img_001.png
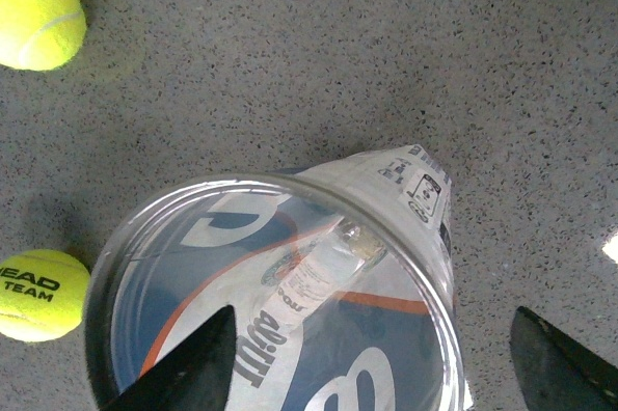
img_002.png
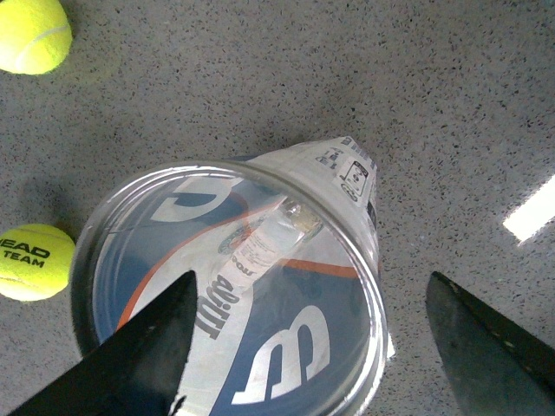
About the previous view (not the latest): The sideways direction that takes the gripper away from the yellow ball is right.
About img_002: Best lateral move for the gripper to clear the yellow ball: right.
